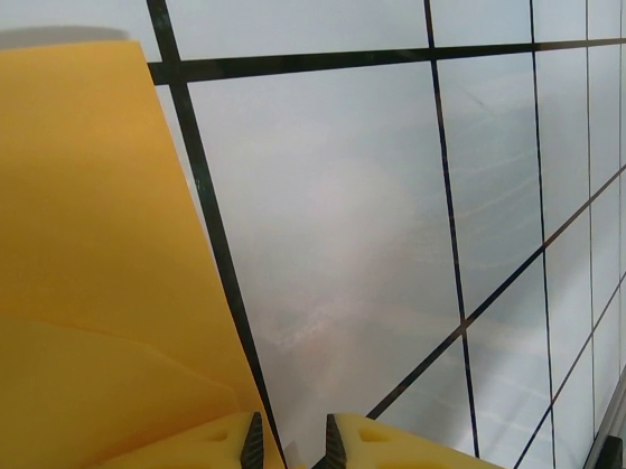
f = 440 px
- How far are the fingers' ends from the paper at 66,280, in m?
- Roughly 0.055 m.
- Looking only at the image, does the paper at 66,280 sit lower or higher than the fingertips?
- Higher.
